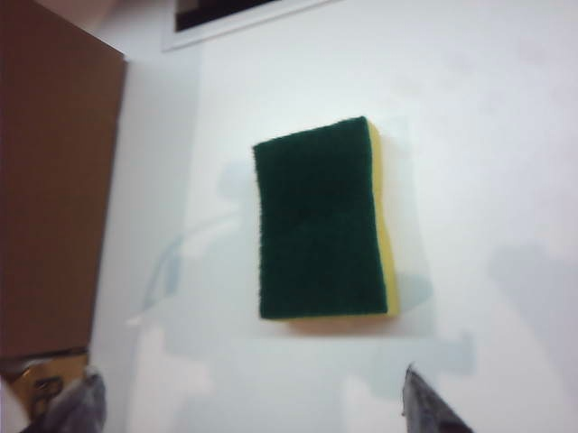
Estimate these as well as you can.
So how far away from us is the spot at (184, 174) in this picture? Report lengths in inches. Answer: 11.8 in
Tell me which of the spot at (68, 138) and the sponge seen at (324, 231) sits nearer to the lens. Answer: The sponge seen at (324, 231)
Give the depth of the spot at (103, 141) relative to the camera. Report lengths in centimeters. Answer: 32.2 cm
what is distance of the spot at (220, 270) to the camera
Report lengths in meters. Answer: 0.273 m
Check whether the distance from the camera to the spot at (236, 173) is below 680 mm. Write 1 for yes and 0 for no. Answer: 1
